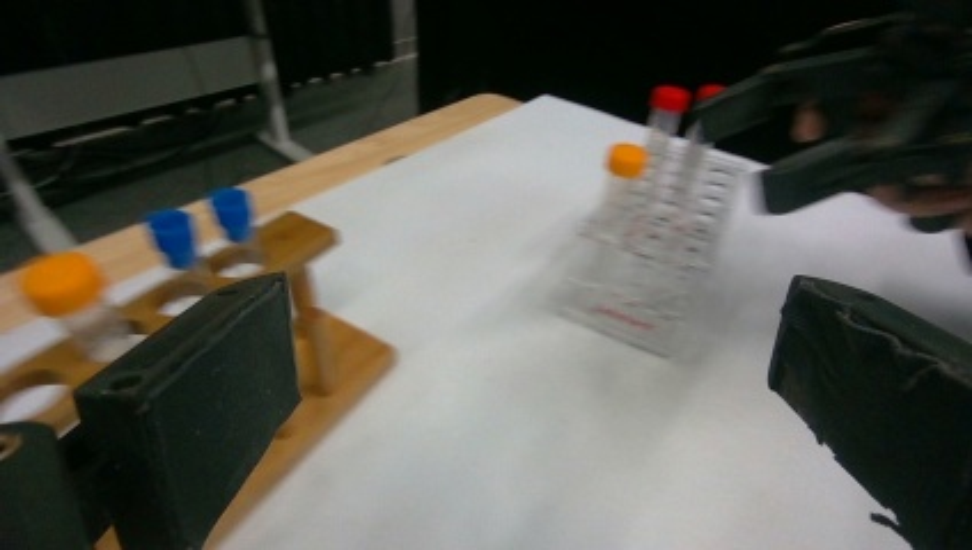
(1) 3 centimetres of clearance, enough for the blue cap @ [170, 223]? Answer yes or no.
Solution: yes
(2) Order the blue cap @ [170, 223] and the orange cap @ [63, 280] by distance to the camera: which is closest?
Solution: the orange cap
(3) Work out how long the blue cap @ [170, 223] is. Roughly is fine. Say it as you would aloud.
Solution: two centimetres
